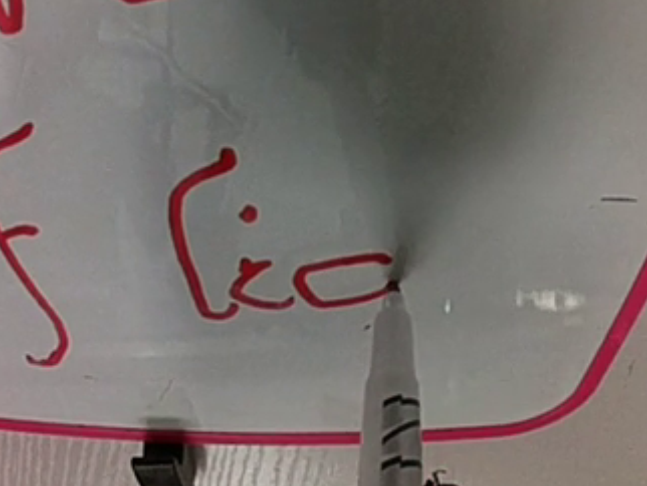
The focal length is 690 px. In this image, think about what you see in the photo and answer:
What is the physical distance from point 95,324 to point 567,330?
123 mm

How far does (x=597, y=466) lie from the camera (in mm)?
230

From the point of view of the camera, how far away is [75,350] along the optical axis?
175 millimetres

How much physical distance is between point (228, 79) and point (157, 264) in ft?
0.17

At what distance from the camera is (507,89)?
0.12 meters

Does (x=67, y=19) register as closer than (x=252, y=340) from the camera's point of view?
Yes

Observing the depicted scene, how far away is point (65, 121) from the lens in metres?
0.12

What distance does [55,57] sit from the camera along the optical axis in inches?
4.51

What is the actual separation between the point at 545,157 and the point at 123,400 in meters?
0.13

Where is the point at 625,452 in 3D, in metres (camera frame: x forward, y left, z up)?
(0.230, -0.108, -0.080)

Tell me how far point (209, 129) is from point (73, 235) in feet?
0.14

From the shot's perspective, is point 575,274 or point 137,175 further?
point 575,274

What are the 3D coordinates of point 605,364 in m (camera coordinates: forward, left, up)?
(0.194, -0.084, -0.038)

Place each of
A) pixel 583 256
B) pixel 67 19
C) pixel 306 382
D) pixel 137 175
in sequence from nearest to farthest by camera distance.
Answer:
pixel 67 19 < pixel 137 175 < pixel 583 256 < pixel 306 382

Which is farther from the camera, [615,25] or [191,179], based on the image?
[191,179]

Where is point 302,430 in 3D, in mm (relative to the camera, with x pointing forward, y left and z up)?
(208, 7, -58)

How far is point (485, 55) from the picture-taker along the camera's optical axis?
0.386 ft

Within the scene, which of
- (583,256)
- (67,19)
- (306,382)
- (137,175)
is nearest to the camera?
(67,19)

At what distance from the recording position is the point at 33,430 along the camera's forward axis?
0.21 m

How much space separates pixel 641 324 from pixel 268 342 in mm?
138

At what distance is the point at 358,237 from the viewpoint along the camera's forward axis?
0.15m

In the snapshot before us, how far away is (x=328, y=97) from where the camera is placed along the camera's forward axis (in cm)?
12.3

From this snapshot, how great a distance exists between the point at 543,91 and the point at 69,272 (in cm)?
11.0
